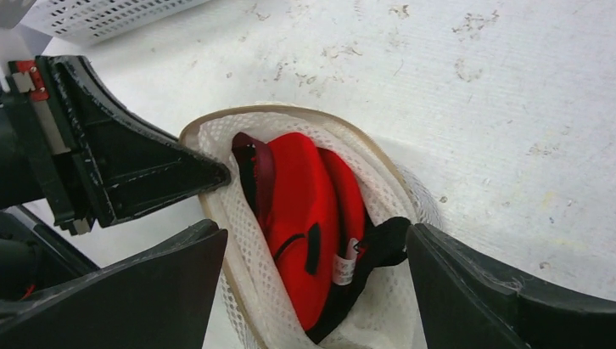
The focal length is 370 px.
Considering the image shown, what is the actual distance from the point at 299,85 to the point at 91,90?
0.629ft

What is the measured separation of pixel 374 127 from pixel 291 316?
176mm

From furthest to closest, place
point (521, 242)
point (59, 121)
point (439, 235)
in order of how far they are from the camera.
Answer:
point (521, 242)
point (59, 121)
point (439, 235)

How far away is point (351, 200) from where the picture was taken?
0.200 m

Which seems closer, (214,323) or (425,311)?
(425,311)

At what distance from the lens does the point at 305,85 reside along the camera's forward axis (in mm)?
357

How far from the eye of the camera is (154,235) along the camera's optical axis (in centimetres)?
36.7

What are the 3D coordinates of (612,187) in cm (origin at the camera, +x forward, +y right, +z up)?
(23.2, 20.0, -0.8)

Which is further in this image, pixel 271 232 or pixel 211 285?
pixel 271 232

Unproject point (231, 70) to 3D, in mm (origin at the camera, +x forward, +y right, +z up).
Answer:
(404, -83, 113)

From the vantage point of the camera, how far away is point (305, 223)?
0.203m

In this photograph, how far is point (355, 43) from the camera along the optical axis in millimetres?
352

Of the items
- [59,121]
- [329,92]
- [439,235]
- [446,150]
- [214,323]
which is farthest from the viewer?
[329,92]

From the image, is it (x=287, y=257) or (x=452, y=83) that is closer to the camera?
(x=287, y=257)

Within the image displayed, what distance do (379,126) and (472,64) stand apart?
0.090 meters

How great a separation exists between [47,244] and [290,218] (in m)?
0.348

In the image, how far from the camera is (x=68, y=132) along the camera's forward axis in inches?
7.99

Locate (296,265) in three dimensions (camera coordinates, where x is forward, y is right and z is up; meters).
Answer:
(0.205, -0.006, -0.051)

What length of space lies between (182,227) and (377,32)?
26.2 centimetres

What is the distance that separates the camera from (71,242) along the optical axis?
0.410m

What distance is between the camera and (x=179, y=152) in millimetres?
245

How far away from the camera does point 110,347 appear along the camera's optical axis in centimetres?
7.2

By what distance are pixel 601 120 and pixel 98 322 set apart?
1.016 ft
